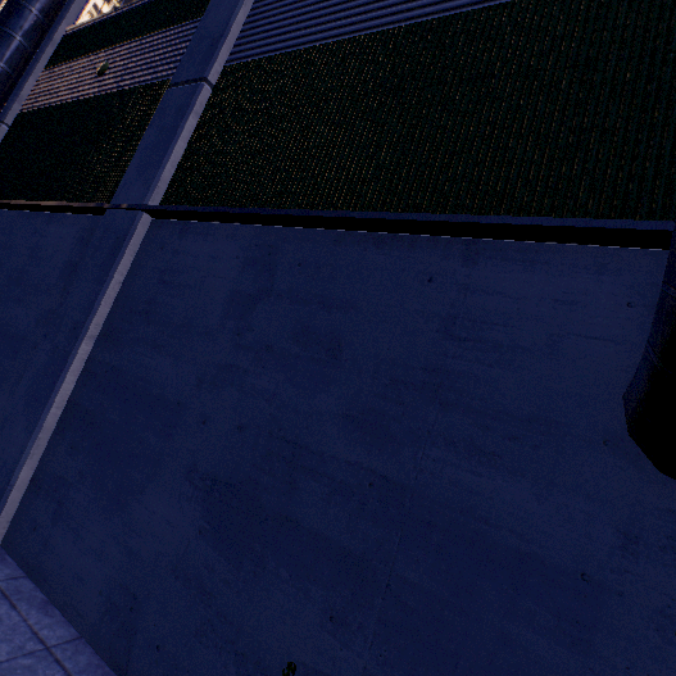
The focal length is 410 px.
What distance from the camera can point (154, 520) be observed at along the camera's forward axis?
4.35 m

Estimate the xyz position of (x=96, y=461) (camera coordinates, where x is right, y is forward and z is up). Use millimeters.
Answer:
(-2995, 4983, -1514)

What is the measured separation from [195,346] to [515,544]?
374 centimetres

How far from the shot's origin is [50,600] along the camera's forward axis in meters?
4.59

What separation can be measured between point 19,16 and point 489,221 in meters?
12.4

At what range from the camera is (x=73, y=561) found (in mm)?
4637

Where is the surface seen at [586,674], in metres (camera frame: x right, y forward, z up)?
(1.49, 2.70, -2.02)

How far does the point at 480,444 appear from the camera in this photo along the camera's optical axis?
332cm

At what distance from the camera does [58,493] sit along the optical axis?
5.09 m

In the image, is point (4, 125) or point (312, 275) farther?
point (4, 125)

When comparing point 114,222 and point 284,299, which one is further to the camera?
point 114,222

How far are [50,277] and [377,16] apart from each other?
6.69m

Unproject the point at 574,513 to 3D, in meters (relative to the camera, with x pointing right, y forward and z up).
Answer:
(1.58, 2.96, -1.18)

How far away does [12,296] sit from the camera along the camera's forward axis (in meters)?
7.24

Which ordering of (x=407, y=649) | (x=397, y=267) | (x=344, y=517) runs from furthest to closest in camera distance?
(x=397, y=267), (x=344, y=517), (x=407, y=649)

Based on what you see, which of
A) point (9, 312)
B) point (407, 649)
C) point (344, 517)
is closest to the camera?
point (407, 649)

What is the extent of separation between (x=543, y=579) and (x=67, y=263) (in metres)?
7.76

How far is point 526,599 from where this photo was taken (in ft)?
9.58

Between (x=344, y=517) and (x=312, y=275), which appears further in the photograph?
(x=312, y=275)

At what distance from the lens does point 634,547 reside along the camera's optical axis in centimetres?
279

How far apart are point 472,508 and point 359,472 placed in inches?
36.4

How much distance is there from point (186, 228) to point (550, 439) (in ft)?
16.6

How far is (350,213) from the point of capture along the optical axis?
4.22m
